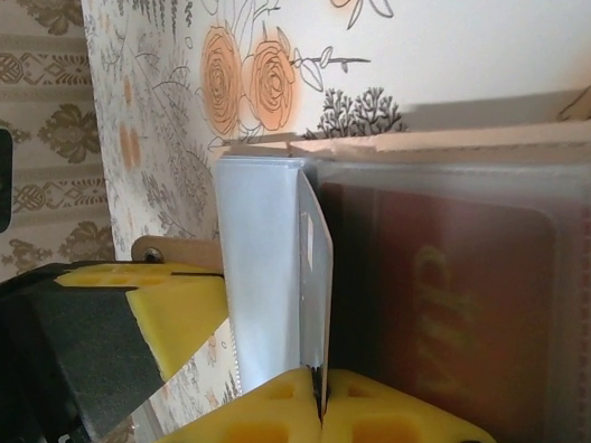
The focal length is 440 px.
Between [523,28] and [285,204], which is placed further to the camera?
[285,204]

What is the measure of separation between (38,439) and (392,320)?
0.466ft

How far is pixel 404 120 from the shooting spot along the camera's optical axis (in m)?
0.086

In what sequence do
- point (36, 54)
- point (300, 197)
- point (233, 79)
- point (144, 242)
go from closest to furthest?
1. point (300, 197)
2. point (233, 79)
3. point (144, 242)
4. point (36, 54)

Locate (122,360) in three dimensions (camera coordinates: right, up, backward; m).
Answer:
(-0.060, -0.049, -0.154)

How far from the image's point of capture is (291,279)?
13.1cm

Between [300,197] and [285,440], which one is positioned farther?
[300,197]

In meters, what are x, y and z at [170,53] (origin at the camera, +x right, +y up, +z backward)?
(-0.059, 0.080, -0.211)

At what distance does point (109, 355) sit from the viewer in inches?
6.04

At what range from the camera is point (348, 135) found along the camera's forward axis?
103mm

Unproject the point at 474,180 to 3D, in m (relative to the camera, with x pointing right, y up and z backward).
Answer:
(0.030, 0.007, -0.073)

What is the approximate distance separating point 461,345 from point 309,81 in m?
0.074

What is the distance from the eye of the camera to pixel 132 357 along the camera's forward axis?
154 millimetres

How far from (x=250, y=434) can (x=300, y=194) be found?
0.208 feet

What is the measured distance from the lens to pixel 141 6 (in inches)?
9.60

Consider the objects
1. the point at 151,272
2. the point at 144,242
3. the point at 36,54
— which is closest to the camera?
the point at 151,272

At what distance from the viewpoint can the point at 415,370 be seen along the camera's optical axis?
91 millimetres

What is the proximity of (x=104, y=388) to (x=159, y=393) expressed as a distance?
27.8cm

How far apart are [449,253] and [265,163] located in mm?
68

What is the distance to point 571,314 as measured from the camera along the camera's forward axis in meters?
0.061

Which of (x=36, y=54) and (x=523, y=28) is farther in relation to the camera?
(x=36, y=54)

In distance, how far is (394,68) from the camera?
0.284 feet

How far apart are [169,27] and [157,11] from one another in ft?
0.072
